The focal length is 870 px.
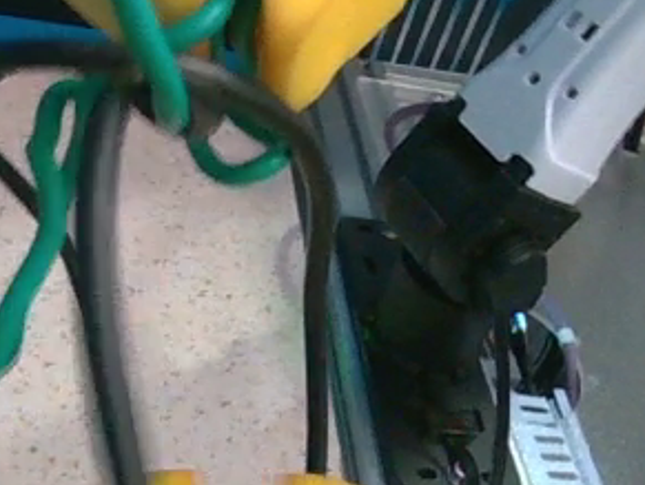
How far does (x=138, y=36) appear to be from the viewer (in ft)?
0.23

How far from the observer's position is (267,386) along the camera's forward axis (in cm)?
46.4

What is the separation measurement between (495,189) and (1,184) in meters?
0.30

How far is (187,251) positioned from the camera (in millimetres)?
519

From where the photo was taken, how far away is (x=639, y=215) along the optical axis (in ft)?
2.26

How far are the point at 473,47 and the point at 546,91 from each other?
1.257 ft

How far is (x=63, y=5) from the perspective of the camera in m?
0.67

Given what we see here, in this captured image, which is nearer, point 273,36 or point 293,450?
point 273,36

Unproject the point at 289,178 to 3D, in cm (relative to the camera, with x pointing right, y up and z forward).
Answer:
(-2.4, 4.5, 60.1)

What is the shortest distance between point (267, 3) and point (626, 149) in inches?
27.66

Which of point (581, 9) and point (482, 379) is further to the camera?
point (482, 379)

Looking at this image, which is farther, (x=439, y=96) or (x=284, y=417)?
(x=439, y=96)

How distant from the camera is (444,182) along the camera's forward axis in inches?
16.14

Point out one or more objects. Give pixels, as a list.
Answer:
- black cable (111, 337)

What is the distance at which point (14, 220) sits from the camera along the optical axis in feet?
1.63

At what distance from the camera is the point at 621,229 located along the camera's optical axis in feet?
2.19

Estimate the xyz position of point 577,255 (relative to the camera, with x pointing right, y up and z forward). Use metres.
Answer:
(0.176, -0.009, 0.627)

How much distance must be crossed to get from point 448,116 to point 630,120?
7.9cm
